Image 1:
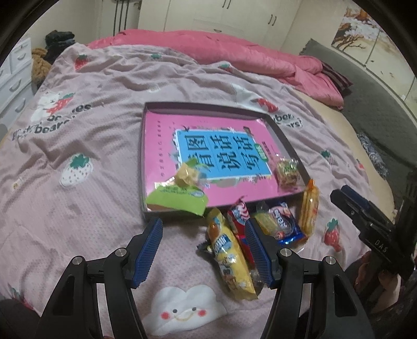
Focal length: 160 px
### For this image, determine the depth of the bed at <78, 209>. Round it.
6 inches.

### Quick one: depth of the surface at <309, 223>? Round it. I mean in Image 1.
8 inches.

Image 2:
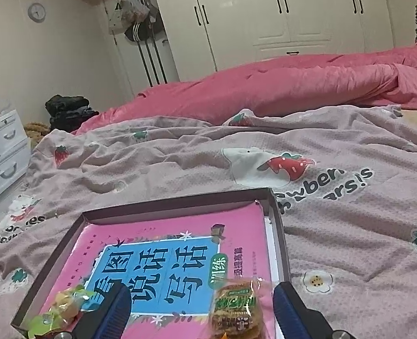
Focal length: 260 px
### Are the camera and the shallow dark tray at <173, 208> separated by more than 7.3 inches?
Yep.

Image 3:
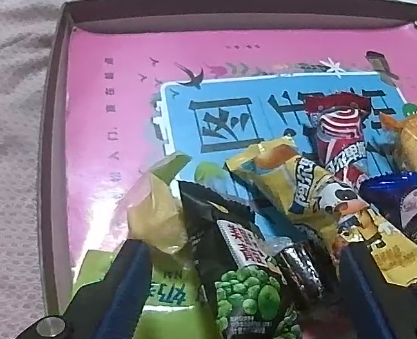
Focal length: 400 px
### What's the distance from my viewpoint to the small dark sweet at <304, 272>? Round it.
6 inches.

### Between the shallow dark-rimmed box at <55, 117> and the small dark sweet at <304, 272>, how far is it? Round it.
6 inches.

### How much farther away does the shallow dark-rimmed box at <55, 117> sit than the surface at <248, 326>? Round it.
3 inches.

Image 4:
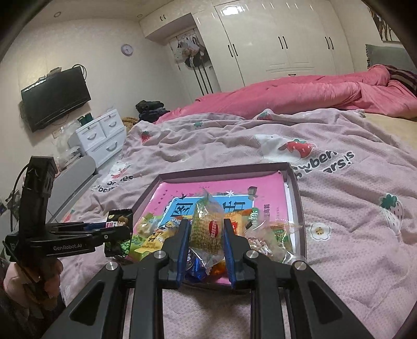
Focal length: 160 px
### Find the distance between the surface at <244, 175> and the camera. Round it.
13 inches.

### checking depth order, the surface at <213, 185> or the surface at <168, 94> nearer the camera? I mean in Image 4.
The surface at <213, 185>.

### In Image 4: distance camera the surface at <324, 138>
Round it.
12 inches.

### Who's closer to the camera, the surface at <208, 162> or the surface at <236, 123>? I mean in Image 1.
The surface at <208, 162>.

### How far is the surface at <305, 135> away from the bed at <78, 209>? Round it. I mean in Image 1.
21 inches.

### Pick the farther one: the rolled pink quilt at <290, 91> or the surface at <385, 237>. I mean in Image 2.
The rolled pink quilt at <290, 91>.

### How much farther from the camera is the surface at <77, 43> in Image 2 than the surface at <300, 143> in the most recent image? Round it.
84 inches.

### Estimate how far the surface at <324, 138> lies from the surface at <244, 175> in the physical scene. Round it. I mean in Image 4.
10 inches.

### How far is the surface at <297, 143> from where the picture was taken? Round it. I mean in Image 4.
12 inches.

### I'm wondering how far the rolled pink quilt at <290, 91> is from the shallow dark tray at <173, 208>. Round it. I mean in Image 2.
20 inches.

